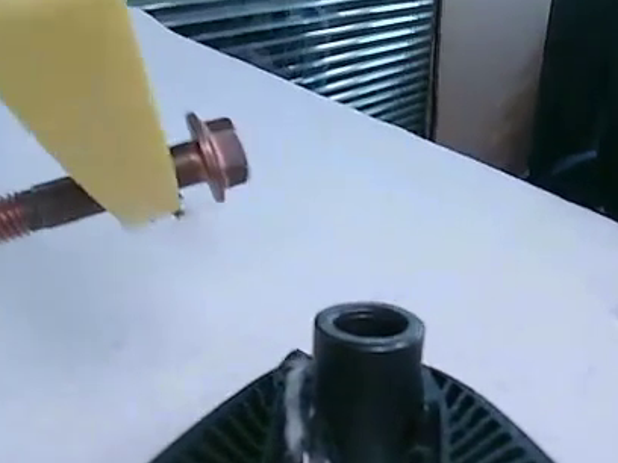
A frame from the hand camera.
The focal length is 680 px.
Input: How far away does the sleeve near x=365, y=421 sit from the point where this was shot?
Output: About 11.8 cm.
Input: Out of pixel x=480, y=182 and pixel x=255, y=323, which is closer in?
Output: Pixel x=255, y=323.
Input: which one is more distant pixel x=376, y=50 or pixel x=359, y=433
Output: Pixel x=376, y=50.
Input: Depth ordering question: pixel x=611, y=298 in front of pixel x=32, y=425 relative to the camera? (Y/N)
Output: N.
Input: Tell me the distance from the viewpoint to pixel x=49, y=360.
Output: About 29.9 cm.
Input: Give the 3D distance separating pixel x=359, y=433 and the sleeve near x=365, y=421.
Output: About 0.3 cm.
